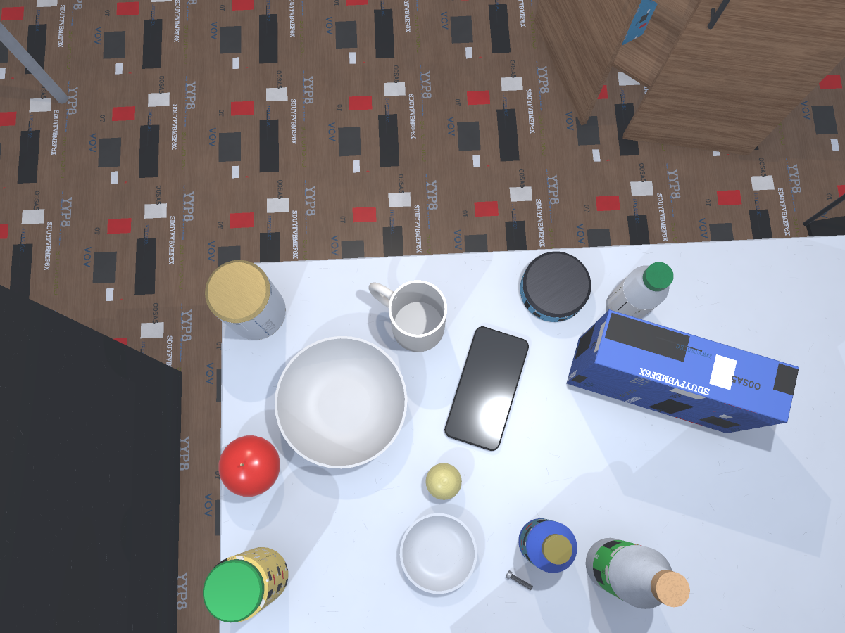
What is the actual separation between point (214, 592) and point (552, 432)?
429 millimetres

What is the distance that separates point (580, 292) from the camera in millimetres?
944

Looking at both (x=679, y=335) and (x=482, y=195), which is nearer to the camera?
(x=679, y=335)

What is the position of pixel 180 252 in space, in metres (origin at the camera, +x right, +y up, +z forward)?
(-0.611, 0.163, 1.939)

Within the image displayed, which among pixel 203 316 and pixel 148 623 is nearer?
pixel 148 623

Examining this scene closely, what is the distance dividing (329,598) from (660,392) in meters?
0.449

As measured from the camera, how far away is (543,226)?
1.953 metres

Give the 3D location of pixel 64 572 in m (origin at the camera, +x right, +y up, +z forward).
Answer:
(-0.567, -0.406, 1.216)

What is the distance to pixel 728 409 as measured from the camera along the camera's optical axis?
81.1cm

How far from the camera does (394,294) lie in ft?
2.885

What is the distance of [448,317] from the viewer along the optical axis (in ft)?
3.193

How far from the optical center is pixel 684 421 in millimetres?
944

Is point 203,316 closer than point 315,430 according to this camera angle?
No

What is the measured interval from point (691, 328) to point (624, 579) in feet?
1.161

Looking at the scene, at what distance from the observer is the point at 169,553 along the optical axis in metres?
1.717

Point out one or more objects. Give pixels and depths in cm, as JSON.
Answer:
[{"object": "box", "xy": [682, 375], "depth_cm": 79.3}, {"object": "bolt", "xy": [518, 580], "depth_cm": 89.8}]

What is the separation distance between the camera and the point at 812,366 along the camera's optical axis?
959 mm

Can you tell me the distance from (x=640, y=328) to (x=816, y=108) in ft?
5.149
